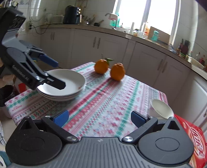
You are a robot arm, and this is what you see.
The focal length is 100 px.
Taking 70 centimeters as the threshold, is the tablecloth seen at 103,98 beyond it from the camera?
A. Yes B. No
B. No
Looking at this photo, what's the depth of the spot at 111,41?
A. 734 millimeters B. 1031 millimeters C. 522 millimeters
B. 1031 millimeters
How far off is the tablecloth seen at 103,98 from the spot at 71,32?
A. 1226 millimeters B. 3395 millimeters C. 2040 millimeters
A. 1226 millimeters
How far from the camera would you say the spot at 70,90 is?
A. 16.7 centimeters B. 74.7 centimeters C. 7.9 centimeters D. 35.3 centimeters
D. 35.3 centimeters
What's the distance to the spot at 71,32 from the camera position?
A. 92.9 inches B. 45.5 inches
B. 45.5 inches
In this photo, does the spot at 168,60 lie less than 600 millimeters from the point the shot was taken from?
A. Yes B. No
B. No
